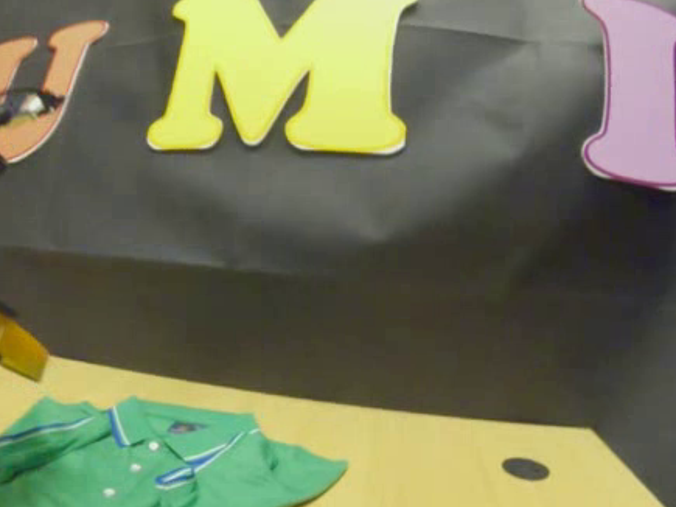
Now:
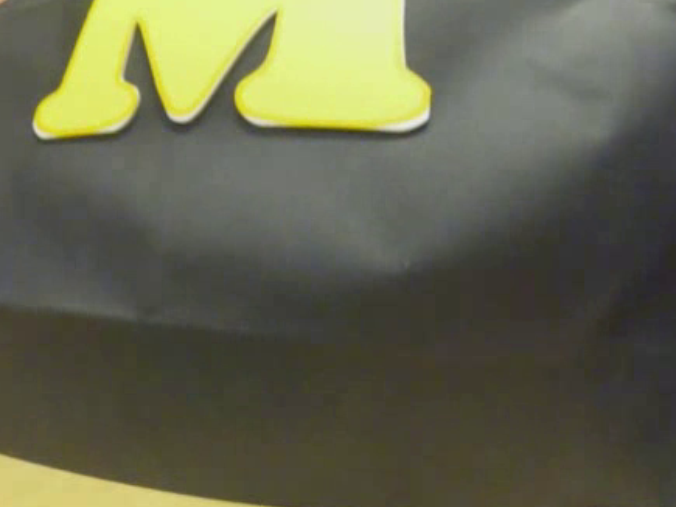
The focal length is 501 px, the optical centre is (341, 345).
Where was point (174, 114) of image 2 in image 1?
[247, 139]
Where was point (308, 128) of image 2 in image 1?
[331, 151]
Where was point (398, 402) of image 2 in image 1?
[384, 321]
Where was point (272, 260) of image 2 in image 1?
[308, 233]
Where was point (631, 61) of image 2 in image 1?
[545, 97]
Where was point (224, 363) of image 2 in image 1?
[277, 295]
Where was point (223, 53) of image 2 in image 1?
[276, 99]
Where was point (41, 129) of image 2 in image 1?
[153, 143]
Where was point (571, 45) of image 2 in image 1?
[505, 88]
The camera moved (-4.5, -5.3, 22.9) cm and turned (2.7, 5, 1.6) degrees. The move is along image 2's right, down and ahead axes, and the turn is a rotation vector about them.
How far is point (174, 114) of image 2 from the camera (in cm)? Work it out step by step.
In image 1: (247, 139)
Lens distortion: too large to triangulate
Estimated depth ≈ 33.7 cm
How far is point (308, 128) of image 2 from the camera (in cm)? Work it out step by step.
In image 1: (331, 151)
Lens distortion: too large to triangulate
Estimated depth ≈ 33.4 cm
